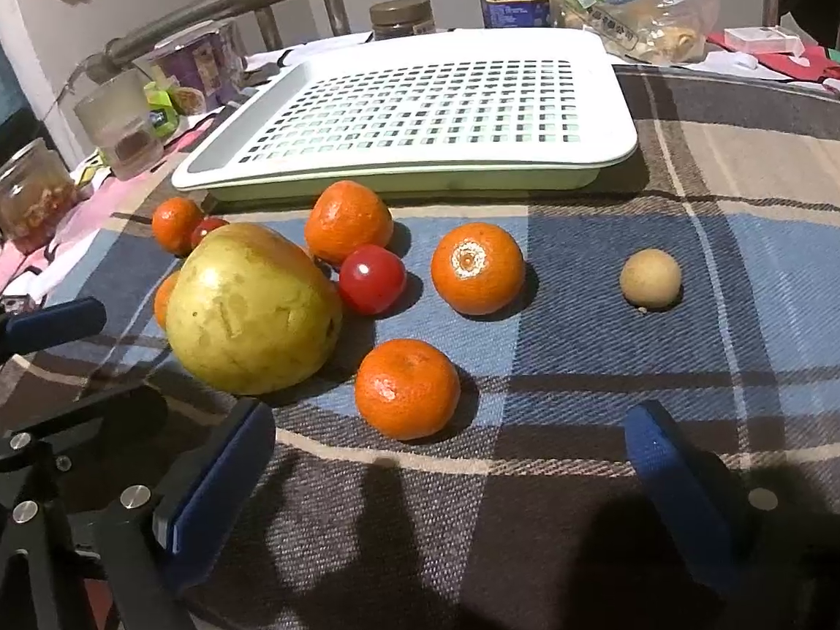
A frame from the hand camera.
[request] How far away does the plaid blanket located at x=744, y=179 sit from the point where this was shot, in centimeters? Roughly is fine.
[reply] 23 centimeters from the camera.
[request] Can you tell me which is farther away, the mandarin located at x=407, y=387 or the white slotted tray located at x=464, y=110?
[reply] The white slotted tray, it's more distant.
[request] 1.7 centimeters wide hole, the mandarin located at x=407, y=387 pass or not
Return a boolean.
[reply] False
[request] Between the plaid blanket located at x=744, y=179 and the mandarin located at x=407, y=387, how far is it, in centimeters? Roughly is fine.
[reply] Just about 24 centimeters.
